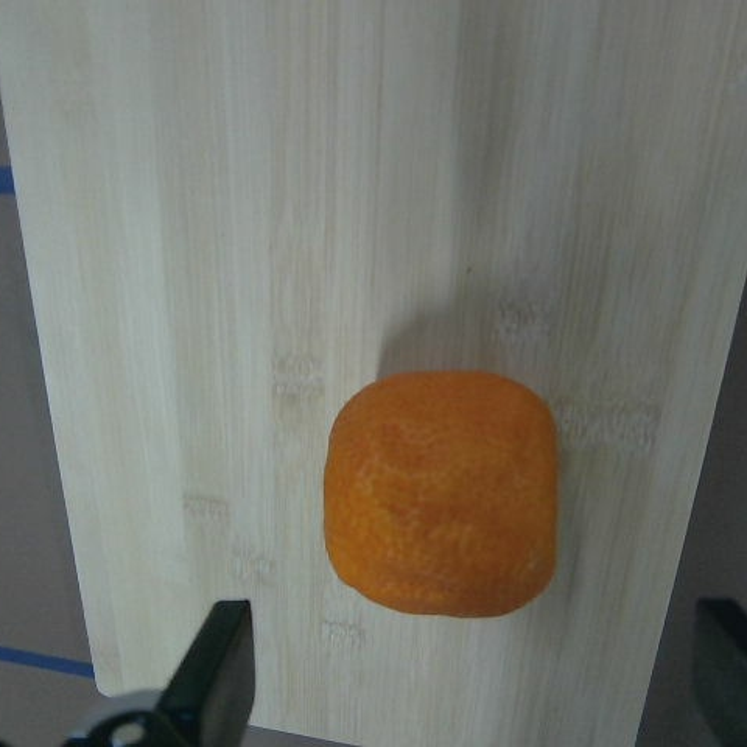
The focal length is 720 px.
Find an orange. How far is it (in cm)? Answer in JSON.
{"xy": [439, 473], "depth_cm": 18.8}
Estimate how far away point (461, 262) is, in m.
0.22
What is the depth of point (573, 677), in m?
0.28
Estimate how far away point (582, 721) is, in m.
0.29
